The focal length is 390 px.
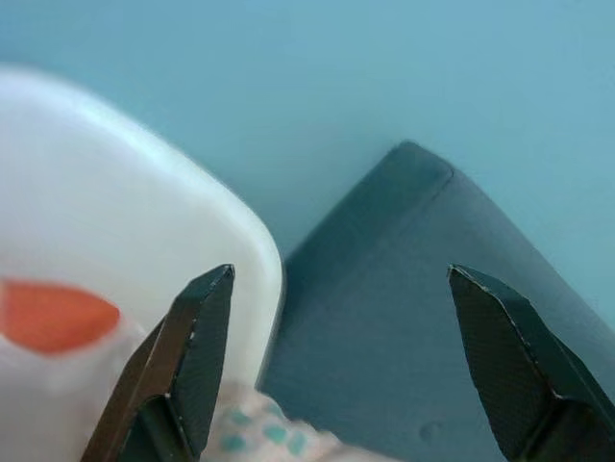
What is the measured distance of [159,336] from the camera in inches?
3.03

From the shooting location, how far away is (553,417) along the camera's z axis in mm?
71

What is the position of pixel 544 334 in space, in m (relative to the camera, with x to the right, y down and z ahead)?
(0.048, 0.021, 0.079)

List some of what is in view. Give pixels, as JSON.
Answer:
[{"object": "backrest", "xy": [126, 212]}]

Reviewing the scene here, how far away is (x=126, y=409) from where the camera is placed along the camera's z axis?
0.068m

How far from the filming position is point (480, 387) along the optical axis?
0.096 meters

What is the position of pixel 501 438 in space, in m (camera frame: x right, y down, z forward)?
(0.043, 0.046, 0.086)

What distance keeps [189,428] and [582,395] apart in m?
0.073

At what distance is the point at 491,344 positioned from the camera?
0.091 m

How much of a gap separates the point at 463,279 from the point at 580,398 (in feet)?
0.136

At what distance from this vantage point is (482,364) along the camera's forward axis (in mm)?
95

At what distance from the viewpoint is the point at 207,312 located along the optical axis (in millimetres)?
88

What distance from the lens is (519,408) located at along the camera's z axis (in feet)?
0.261
